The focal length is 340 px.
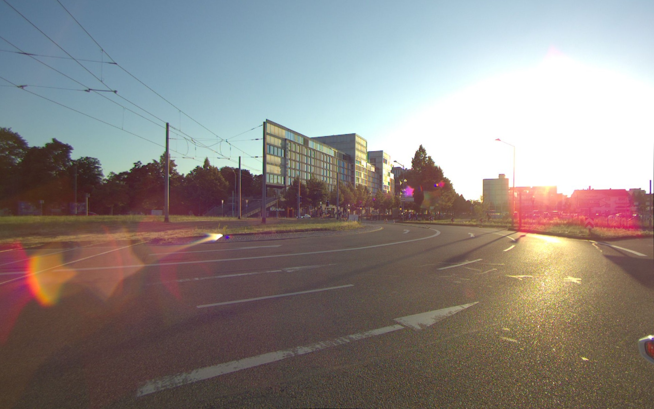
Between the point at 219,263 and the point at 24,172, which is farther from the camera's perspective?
the point at 24,172

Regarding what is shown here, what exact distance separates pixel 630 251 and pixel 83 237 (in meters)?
20.8

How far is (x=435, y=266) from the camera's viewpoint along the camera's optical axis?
8.46 m

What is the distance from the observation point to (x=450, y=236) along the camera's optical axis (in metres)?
17.2

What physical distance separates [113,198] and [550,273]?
74.1 m

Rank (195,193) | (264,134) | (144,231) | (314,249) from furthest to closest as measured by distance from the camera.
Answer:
(195,193) → (264,134) → (144,231) → (314,249)

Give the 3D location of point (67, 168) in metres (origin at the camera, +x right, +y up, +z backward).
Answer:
(-58.73, 8.19, -75.27)

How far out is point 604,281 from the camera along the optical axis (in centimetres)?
707

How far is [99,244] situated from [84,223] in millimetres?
12153

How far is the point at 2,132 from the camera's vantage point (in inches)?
3020

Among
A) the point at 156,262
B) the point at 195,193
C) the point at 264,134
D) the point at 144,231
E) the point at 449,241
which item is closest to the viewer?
the point at 156,262

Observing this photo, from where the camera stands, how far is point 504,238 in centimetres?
1665

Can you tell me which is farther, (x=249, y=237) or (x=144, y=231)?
(x=144, y=231)

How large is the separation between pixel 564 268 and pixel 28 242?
1662 cm

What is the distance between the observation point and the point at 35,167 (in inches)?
2569

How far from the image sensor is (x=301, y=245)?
39.8 feet

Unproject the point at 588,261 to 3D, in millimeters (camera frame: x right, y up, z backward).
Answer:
(7434, -1494, -9634)

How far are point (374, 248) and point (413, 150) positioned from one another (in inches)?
2466

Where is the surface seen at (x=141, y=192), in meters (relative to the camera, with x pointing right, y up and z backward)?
(-37.94, 2.84, -67.87)

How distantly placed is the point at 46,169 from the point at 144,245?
78674 mm

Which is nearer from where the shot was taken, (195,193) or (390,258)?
(390,258)

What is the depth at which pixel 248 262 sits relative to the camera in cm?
850

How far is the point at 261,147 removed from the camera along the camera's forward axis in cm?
2968
